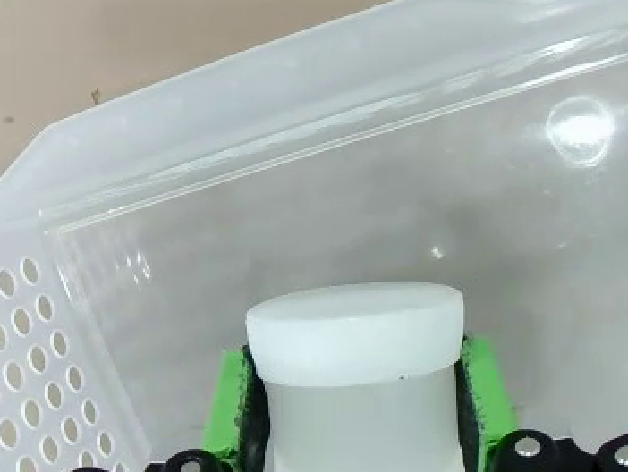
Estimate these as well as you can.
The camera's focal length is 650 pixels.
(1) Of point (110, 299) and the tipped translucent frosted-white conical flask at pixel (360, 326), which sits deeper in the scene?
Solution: Point (110, 299)
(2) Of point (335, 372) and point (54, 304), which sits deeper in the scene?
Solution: Point (54, 304)
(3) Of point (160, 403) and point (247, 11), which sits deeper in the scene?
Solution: Point (160, 403)
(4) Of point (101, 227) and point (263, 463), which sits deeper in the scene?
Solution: Point (101, 227)
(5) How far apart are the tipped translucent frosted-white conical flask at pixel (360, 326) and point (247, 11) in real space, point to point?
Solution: 90 millimeters
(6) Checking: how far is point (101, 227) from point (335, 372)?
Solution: 91 millimeters
